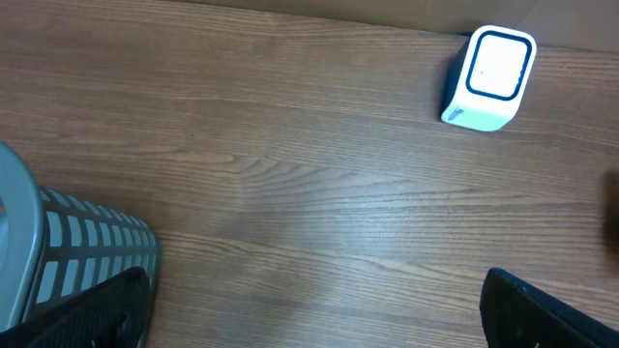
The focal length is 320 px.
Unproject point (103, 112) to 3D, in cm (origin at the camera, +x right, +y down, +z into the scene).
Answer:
(-32.6, -9.8, 48.8)

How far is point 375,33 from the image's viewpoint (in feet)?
1.69

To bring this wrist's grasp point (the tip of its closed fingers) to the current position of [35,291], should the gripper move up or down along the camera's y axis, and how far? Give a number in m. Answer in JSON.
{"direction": "down", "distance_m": 0.042}

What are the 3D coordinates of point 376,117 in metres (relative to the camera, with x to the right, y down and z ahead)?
(0.100, -0.089, 0.486)

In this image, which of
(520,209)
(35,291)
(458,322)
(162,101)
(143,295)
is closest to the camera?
(143,295)

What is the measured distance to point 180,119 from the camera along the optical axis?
485mm

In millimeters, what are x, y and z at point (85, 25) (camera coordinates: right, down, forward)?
(-377, -249, 518)

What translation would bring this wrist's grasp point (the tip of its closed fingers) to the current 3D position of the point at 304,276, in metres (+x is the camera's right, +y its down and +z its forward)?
(-0.010, 0.109, 0.346)

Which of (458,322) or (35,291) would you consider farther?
(458,322)

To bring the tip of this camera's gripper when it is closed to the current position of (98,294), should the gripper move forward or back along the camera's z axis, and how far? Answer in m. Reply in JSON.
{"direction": "back", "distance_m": 0.022}

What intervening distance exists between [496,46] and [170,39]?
492 mm

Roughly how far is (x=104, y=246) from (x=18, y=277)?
11.3cm

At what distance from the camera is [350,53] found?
0.51 meters

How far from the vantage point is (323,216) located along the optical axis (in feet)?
1.50

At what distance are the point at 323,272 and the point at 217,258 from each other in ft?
0.50

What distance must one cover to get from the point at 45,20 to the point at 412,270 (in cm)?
70.9

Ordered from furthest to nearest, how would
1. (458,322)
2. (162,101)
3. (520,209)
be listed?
(162,101), (520,209), (458,322)

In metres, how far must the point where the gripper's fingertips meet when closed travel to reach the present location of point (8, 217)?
0.20

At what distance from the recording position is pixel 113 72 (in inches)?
19.72

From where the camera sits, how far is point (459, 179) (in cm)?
46.8

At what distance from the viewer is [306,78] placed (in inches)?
19.61

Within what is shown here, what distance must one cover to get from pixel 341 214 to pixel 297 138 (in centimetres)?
13.2

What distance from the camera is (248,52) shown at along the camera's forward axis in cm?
50.7

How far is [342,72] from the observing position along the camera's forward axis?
50.1 centimetres

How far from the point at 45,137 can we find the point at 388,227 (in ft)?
1.77

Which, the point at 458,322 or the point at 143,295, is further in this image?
the point at 458,322
